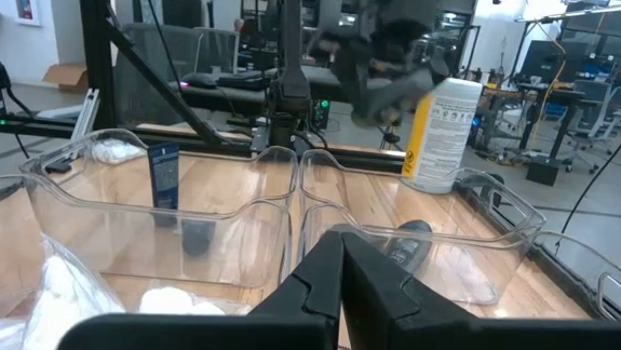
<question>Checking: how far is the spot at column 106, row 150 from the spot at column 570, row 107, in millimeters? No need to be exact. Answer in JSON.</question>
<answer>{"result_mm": 5352}</answer>
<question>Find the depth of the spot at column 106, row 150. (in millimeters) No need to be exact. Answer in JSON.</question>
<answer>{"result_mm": 635}</answer>
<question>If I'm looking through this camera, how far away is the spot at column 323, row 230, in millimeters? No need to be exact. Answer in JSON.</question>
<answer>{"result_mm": 310}</answer>
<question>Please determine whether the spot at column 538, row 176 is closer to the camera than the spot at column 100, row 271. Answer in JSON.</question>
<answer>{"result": false}</answer>
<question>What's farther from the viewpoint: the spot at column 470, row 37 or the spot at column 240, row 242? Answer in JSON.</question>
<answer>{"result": "spot at column 470, row 37"}</answer>
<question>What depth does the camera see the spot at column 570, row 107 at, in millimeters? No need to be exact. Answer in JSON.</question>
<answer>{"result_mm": 4421}</answer>
